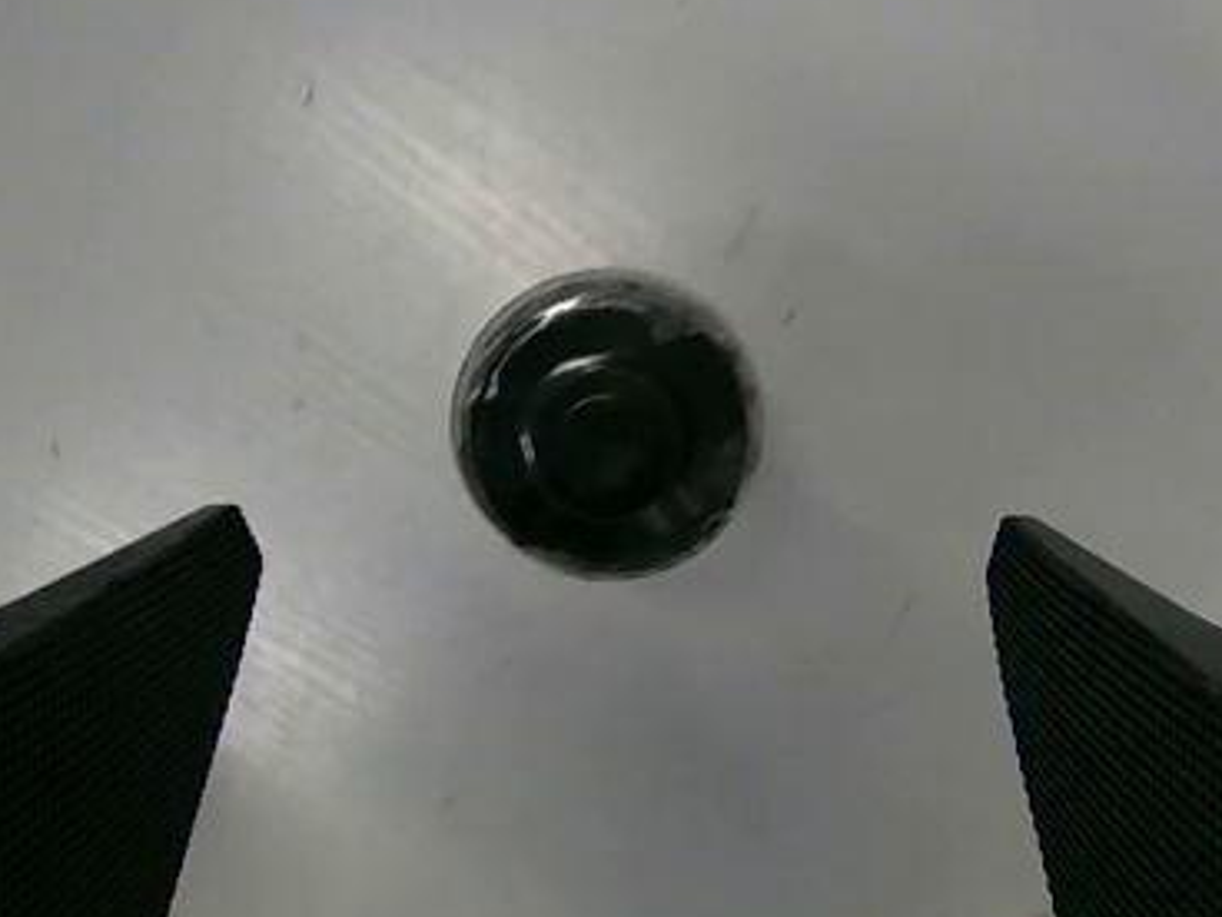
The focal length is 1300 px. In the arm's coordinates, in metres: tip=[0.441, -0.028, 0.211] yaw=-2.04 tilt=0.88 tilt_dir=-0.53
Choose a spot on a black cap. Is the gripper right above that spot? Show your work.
Black cap: at (609, 403)
Going straight down, the gripper lands at: (600, 479)
Offset right in the picture ≈ 0.002 m
Offset up in the picture ≈ 0.013 m
Picture right, in the arm's axes = (cos(yaw), sin(yaw)) = (cos(-2.04), sin(-2.04)) = (-0.452, -0.892)
Picture up, in the arm's axes = (-sin(yaw), cos(yaw)) = (0.892, -0.452)
Move = offset right × picture right + offset up × picture up = 0.002 × (-0.452, -0.892) + 0.013 × (0.892, -0.452) = (0.011, -0.008) m
New position = tip + move = (0.441, -0.028) + (0.011, -0.008) = (0.452, -0.036) m
Distance to move = √(0.011² + (-0.008)²) = 0.014 m
Lined up (within 0.02 m)? 0.014 < 0.02, so yes
